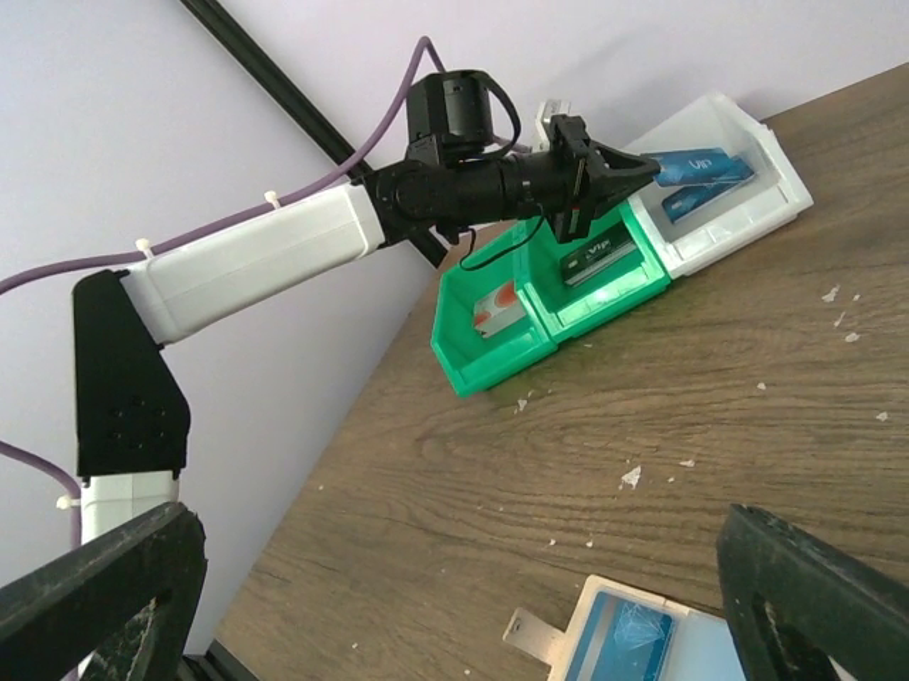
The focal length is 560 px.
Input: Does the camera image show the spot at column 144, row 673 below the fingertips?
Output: Yes.
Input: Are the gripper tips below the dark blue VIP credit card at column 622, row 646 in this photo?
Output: No.
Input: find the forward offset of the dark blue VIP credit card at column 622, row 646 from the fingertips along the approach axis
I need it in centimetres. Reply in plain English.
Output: The along-axis distance from the fingertips to the dark blue VIP credit card at column 622, row 646 works out to 14.9 centimetres.
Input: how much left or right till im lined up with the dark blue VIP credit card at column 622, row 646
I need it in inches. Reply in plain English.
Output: The lateral offset of the dark blue VIP credit card at column 622, row 646 from the gripper fingertips is 3.9 inches to the right.
